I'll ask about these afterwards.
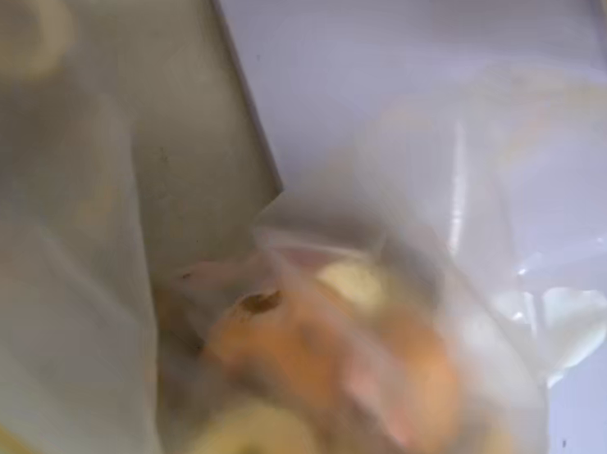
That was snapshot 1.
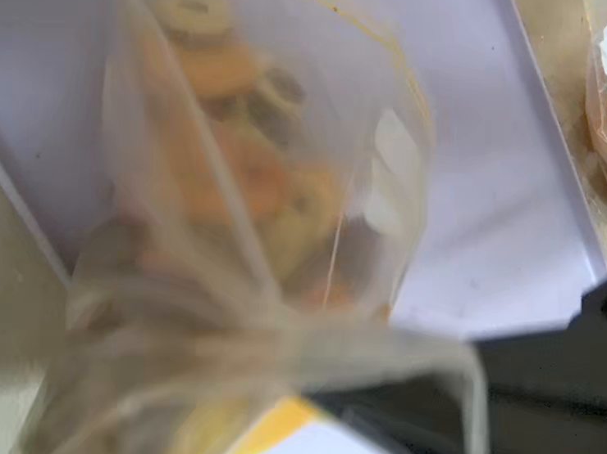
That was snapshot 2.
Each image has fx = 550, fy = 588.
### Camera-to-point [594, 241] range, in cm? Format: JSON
{"result_cm": 34}

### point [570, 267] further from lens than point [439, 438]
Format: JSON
{"result": true}

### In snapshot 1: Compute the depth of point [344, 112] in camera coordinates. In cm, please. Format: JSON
{"result_cm": 26}

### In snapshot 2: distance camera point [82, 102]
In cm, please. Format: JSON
{"result_cm": 24}

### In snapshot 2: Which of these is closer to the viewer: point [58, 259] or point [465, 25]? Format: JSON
{"result": "point [58, 259]"}

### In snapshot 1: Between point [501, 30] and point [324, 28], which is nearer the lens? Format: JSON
{"result": "point [324, 28]"}

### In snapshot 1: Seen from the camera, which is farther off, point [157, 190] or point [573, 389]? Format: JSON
{"result": "point [573, 389]"}

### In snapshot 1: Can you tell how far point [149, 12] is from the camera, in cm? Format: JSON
{"result_cm": 23}

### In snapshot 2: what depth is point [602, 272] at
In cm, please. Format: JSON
{"result_cm": 35}

